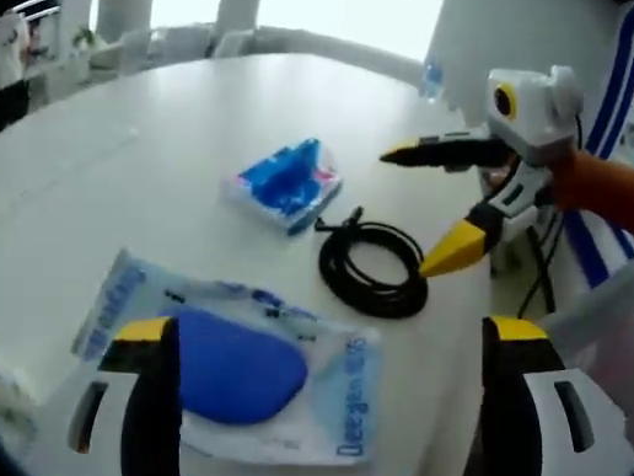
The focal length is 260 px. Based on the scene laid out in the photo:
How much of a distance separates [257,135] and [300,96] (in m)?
0.32

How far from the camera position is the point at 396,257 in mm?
270

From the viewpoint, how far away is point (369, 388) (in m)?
0.15

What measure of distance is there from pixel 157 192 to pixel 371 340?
27.6 centimetres

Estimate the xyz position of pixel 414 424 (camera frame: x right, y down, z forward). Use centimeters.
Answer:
(6.9, 14.0, 14.6)

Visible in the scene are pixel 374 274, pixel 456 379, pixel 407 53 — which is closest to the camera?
pixel 456 379

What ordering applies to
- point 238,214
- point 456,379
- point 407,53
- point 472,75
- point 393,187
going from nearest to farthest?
point 456,379
point 238,214
point 393,187
point 472,75
point 407,53

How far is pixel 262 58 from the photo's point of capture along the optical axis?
110.1 centimetres

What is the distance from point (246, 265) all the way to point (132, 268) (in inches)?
4.02

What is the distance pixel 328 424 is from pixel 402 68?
232.8cm

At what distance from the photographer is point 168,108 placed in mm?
449

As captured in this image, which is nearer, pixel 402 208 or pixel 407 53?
pixel 402 208

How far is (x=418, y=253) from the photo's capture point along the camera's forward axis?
26.4 cm

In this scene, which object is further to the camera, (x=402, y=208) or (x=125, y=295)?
(x=402, y=208)

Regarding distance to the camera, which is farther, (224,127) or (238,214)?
(224,127)

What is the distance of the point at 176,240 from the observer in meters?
0.23

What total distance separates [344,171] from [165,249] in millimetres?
270

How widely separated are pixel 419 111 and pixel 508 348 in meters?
0.97

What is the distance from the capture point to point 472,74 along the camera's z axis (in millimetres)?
1489

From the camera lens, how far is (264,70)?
2.812ft

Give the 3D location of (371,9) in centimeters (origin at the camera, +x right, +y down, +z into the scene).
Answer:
(44.5, -191.1, 153.5)

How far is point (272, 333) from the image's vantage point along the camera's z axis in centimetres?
18.0

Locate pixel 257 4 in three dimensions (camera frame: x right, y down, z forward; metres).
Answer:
(-0.658, -2.353, 1.818)
